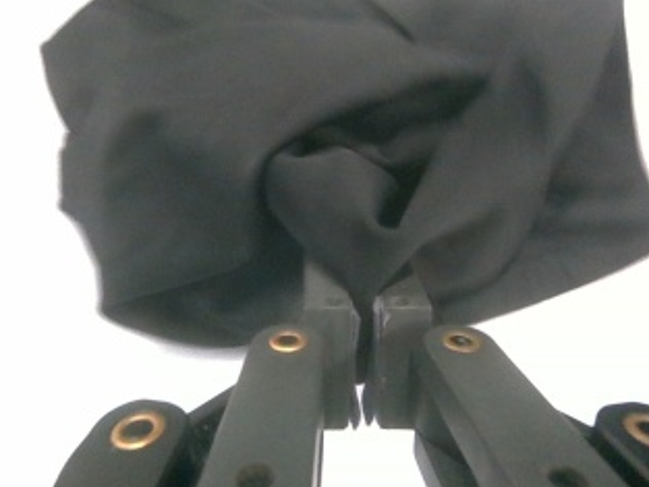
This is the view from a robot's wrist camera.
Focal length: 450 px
In this picture, how far from the camera is point (69,241)? Answer in a sentence.
The scene depth at point (69,241) is 5.9 inches.
Where along the depth axis is point (309,307), counting from the camera? Answer in a sentence.
Point (309,307) is at a depth of 3.2 inches.
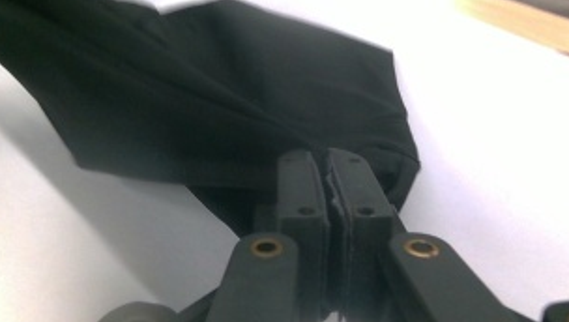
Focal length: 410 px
In this picture, how far from the camera is point (4,133)? Answer in a sentence.
The scene depth at point (4,133) is 10.6 inches.
Where along the depth axis is point (485,87), counting from the camera? Answer in a sentence.
Point (485,87) is at a depth of 11.6 inches.
